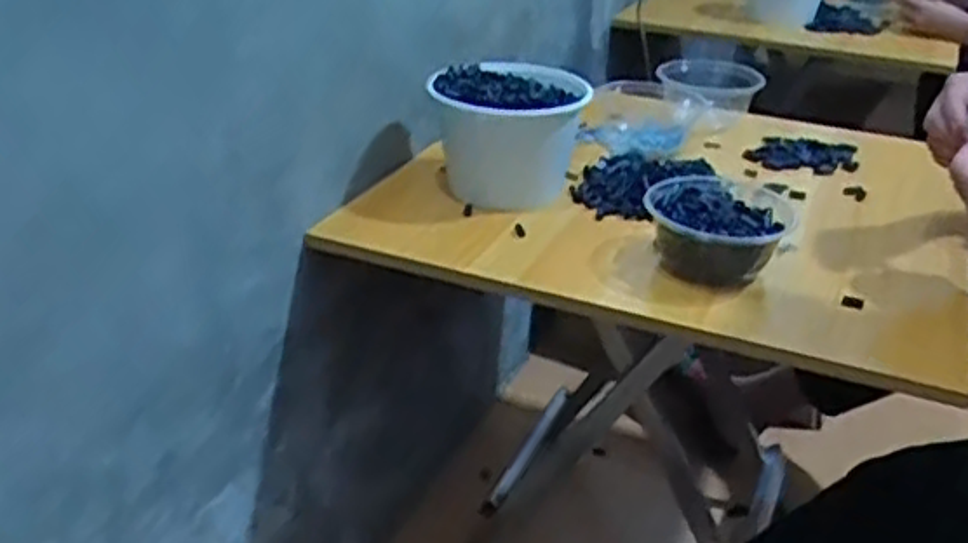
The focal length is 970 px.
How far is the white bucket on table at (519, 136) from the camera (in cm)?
99.4
